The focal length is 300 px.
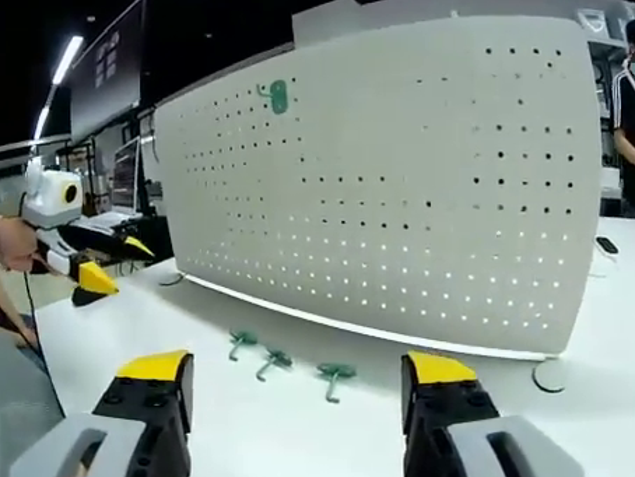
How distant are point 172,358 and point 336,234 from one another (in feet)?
0.94

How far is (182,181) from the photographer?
0.51 m

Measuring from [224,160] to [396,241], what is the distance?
28.6 centimetres

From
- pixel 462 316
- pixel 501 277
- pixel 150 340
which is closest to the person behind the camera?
pixel 501 277

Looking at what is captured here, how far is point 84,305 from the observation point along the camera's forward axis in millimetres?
460

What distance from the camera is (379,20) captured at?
2.30 m

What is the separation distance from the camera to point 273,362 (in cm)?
33.8

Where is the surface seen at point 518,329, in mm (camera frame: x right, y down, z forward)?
(231, 107, 271)

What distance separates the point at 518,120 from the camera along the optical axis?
218 millimetres

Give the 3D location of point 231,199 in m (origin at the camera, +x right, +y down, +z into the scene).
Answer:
(-0.135, -0.061, 0.450)

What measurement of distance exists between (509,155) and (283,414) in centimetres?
33.4

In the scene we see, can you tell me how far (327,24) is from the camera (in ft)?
7.88

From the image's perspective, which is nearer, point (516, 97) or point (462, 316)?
point (516, 97)

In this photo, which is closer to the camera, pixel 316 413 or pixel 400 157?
pixel 316 413

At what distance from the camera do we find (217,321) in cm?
43.6

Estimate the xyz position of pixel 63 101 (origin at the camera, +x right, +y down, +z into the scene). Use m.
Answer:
(-4.035, -2.146, 3.027)

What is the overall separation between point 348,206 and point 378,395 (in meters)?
0.21

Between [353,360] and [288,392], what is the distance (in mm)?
88

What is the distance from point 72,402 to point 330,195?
0.42 meters

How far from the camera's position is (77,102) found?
0.76m

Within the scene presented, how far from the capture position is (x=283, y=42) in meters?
3.13

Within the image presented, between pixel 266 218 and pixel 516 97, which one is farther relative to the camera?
pixel 266 218

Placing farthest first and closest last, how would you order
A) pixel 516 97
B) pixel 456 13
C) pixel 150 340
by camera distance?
pixel 456 13, pixel 150 340, pixel 516 97
